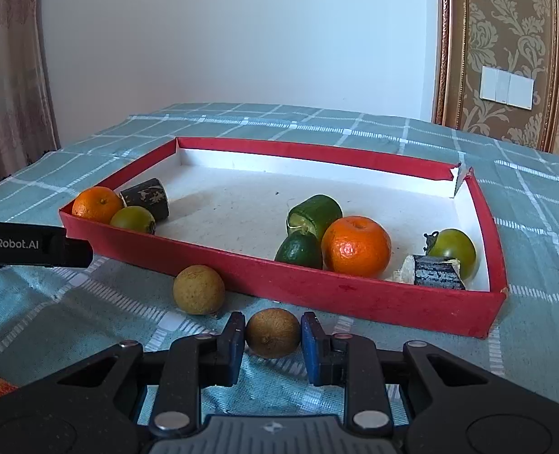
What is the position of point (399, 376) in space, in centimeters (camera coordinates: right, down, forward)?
(3.3, 4.1, 8.3)

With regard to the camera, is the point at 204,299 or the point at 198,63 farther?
the point at 198,63

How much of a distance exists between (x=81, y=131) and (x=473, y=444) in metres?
1.235

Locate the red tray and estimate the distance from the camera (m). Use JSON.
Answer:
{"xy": [371, 300], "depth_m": 0.168}

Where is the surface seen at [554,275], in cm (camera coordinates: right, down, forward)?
(22.1, 3.6, 20.4)

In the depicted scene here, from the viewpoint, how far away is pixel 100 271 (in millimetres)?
218

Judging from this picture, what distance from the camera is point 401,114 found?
86.0 cm

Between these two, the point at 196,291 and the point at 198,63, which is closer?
the point at 196,291

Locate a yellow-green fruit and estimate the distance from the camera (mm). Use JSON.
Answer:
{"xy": [134, 219], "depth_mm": 220}

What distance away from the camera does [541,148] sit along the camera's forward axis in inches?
29.24

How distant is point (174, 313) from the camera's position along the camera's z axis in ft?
0.604

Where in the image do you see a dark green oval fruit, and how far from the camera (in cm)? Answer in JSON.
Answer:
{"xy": [299, 251], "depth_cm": 18.6}

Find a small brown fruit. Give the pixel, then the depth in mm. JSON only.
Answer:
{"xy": [273, 331], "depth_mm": 125}

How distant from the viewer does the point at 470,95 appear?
2.366 feet

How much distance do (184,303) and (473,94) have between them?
0.859 meters

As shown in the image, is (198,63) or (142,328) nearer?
(142,328)

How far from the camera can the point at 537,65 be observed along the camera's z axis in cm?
63.8

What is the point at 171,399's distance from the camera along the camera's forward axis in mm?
61

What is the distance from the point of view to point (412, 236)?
252 millimetres

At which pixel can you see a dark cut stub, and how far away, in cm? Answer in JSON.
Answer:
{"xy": [146, 196], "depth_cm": 25.1}

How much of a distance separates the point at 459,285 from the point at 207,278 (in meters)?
0.134

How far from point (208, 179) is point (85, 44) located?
2.988 feet

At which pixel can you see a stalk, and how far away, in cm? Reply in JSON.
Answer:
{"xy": [436, 272], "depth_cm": 16.3}
